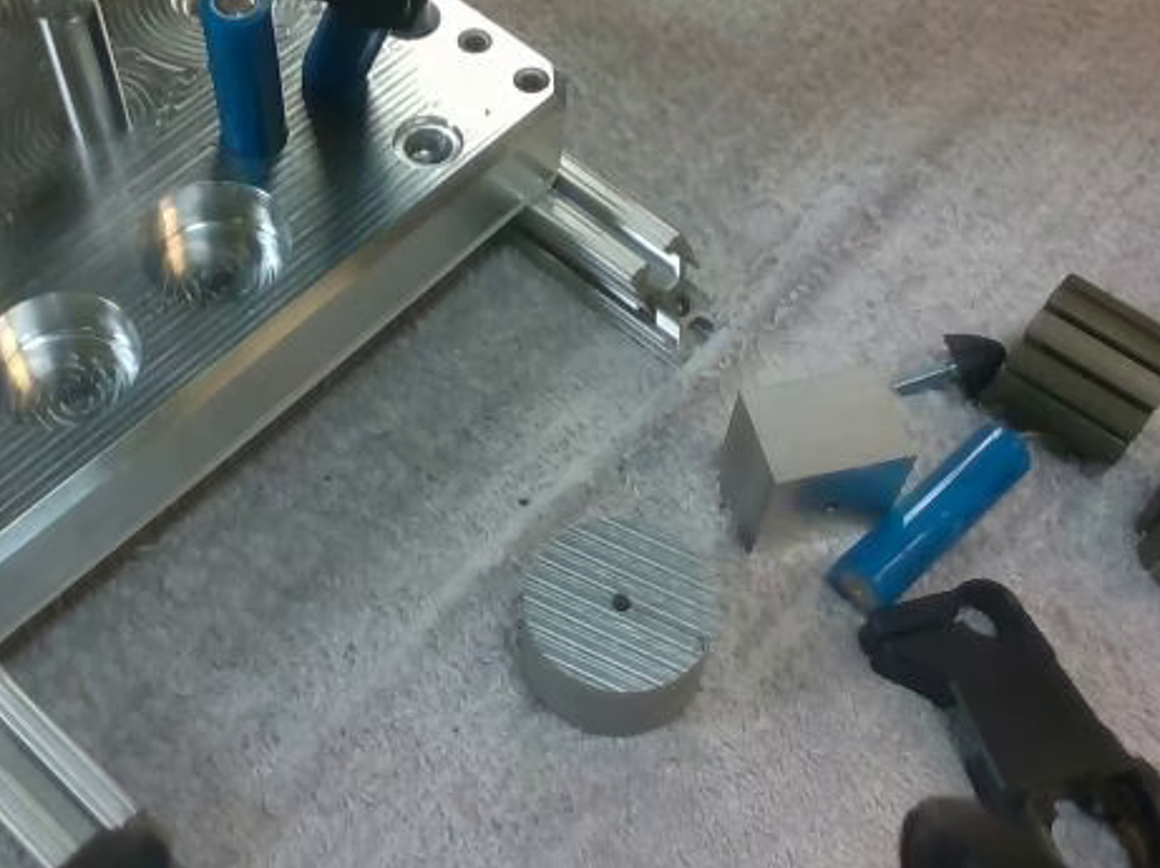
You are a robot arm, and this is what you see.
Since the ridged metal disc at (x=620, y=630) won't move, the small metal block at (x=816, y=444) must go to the left in the image to meet it.
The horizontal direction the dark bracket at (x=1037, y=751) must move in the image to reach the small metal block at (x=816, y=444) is left.
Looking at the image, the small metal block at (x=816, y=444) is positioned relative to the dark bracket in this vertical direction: up.
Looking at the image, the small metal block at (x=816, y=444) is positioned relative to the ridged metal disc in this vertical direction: up.
